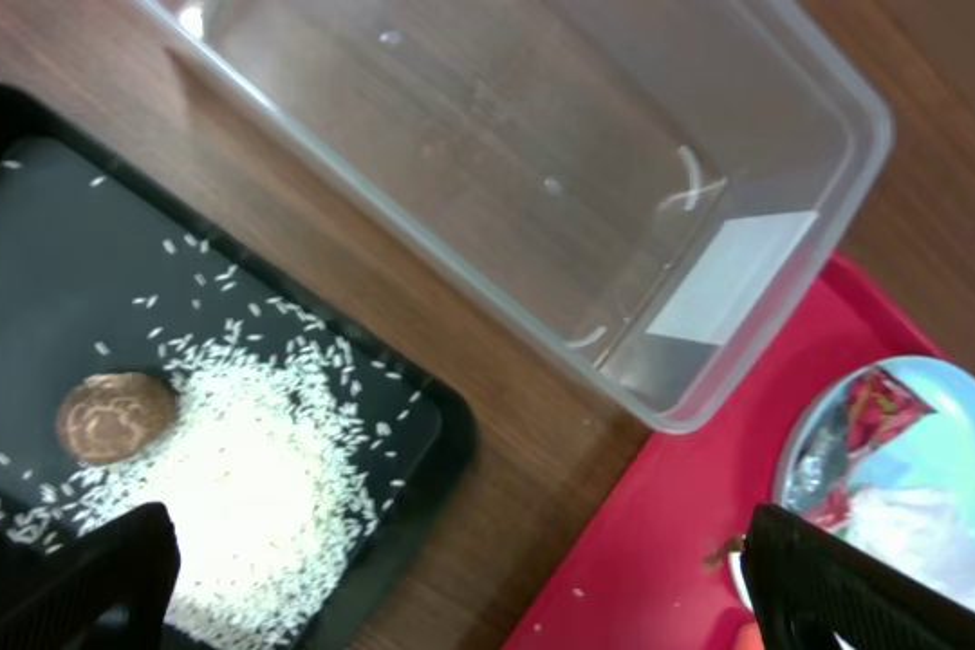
To be in line with the black tray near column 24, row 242, the fingertips should slide 207 mm left.
The light blue round plate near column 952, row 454 lies to the gripper's right.
In camera coordinates, the light blue round plate has a depth of 389 mm.
Ignoring sideways offset, the black tray is ahead of the fingertips along the approach axis by 191 mm.
